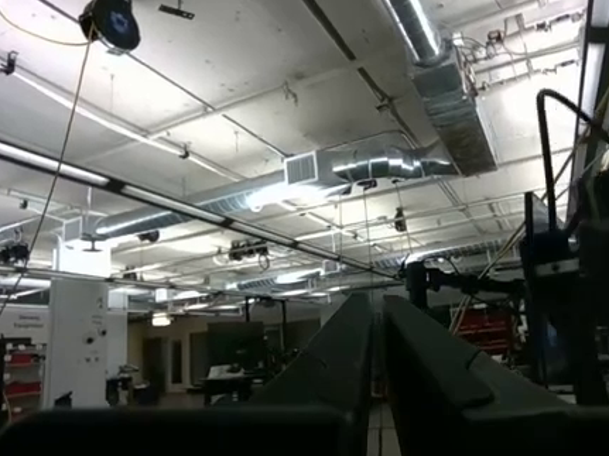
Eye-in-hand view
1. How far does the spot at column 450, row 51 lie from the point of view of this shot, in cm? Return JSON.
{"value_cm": 227}
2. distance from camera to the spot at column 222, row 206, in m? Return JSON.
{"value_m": 3.82}
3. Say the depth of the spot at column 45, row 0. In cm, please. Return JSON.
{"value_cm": 219}
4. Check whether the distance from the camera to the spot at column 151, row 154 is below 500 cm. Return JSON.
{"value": true}
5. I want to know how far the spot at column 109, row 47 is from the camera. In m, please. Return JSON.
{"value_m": 2.13}
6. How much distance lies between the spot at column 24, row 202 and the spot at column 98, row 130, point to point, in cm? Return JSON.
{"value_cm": 137}
